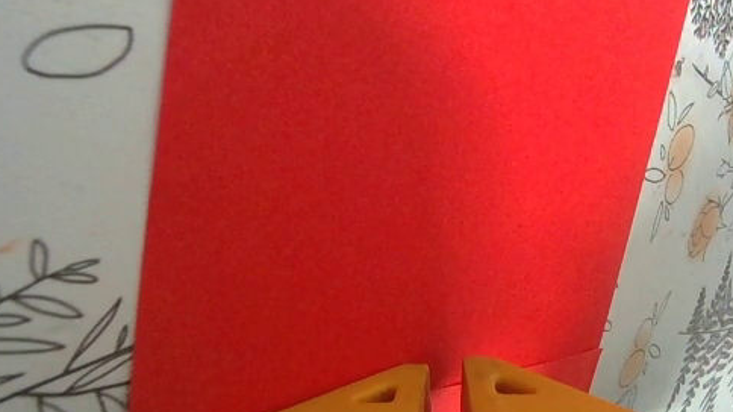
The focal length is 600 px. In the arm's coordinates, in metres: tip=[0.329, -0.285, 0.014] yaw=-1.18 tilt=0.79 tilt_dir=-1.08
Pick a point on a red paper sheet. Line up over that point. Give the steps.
Red paper sheet: at (430, 0)
Going straight down, the gripper lands at: (429, 378)
Offset right in the image ≈ 0.001 m
Offset up in the image ≈ 0.058 m
Image right, in the arm's axes = (cos(yaw), sin(yaw)) = (cos(-1.18), sin(-1.18)) = (0.381, -0.925)
Image up, in the arm's axes = (-sin(yaw), cos(yaw)) = (0.925, 0.381)
Move = offset right * image right + offset up * image up = 0.001 * (0.381, -0.925) + 0.058 * (0.925, 0.381) = (0.054, 0.021) m
Target = tip + move = (0.329, -0.285) + (0.054, 0.021) = (0.383, -0.264) m
Distance to move = sqrt(0.054^2 + 0.021^2) = 0.058 m
Already lined up (within 0.02 m)? 0.058 >= 0.02, so no
